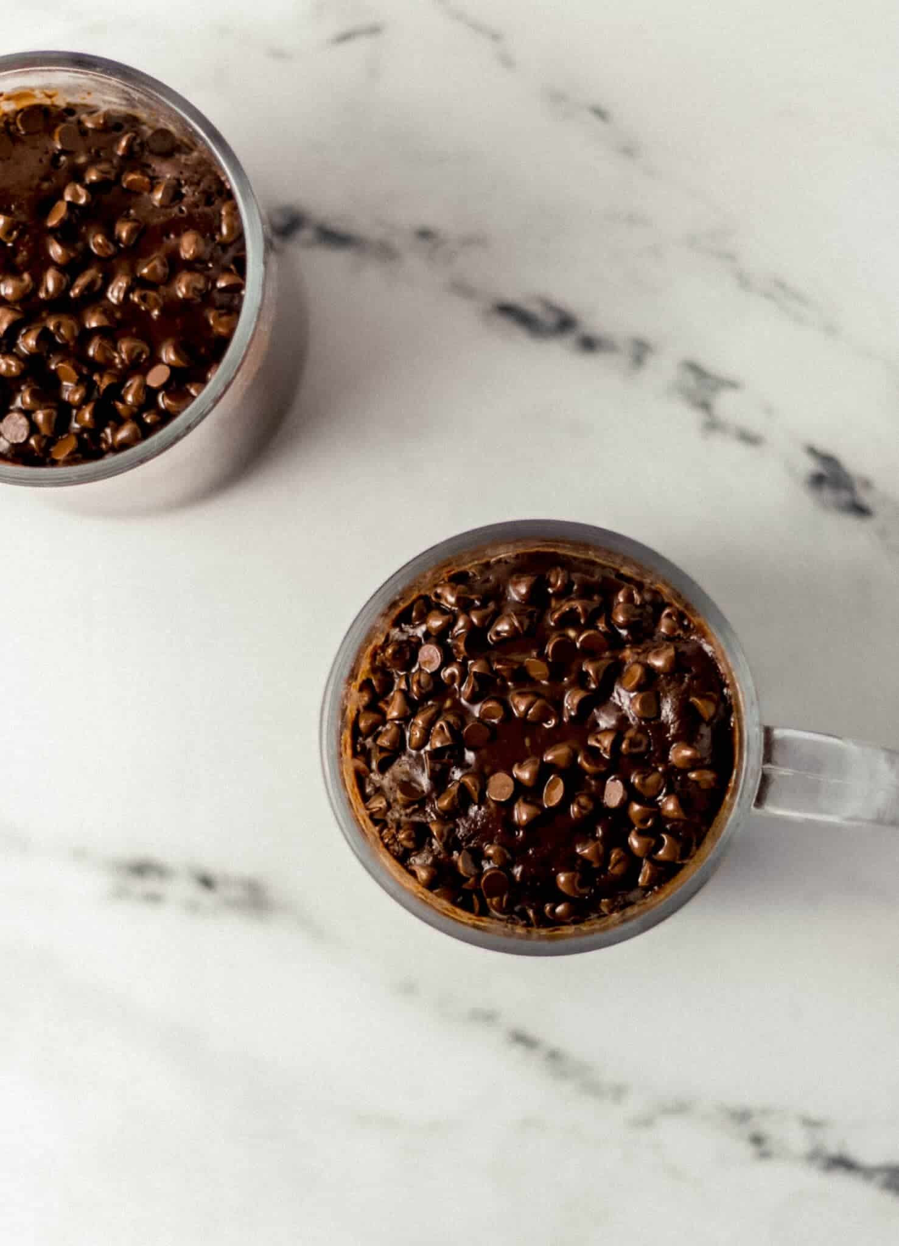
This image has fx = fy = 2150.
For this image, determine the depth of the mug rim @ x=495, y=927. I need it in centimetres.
Somewhere near 41.1 centimetres.
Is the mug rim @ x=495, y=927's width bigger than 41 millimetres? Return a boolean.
true
